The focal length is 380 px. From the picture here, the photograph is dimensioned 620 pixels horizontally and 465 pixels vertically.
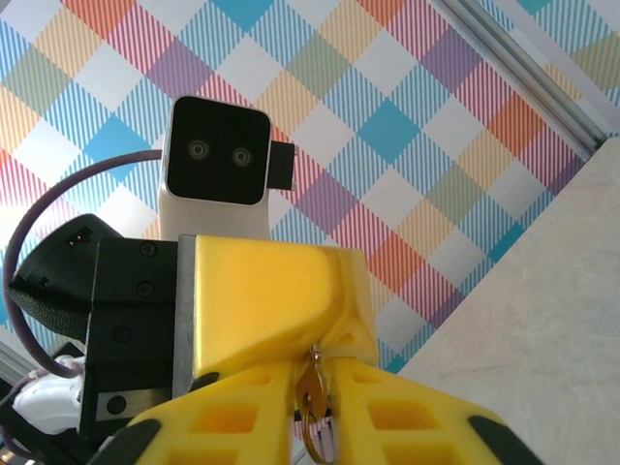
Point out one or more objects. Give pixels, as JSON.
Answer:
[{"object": "ring", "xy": [316, 434]}, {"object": "key", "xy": [311, 387]}]

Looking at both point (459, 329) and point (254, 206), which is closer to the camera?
point (254, 206)

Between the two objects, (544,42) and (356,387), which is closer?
(356,387)

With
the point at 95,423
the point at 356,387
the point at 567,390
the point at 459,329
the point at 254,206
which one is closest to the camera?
the point at 356,387

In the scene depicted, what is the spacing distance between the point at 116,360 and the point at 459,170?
712 mm

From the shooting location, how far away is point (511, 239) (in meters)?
0.745

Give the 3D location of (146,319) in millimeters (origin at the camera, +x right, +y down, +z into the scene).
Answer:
(-56, 30, 134)

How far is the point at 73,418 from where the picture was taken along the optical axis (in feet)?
1.116

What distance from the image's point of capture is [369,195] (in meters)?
0.713

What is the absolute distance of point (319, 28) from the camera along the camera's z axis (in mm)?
674

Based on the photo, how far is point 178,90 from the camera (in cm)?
66.3

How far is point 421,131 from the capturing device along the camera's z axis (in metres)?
0.708

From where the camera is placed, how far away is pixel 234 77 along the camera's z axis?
67.0cm

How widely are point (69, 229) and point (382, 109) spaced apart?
610 millimetres

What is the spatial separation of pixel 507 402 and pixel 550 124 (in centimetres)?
54.1

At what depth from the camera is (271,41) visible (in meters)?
0.669

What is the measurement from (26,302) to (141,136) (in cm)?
53.3

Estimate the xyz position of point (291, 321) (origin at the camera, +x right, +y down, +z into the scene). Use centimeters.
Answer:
(-0.3, 1.8, 8.0)
